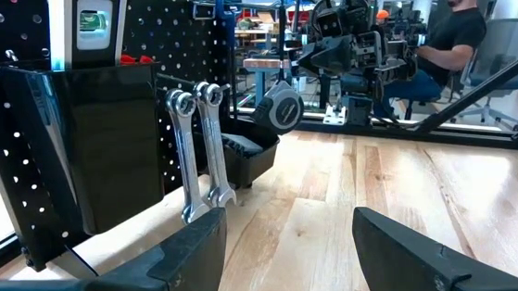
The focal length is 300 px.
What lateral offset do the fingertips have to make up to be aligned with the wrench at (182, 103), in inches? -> left: 3.4
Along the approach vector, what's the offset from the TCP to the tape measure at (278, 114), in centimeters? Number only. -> 29.6
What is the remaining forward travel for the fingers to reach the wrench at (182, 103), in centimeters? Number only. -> 17.8
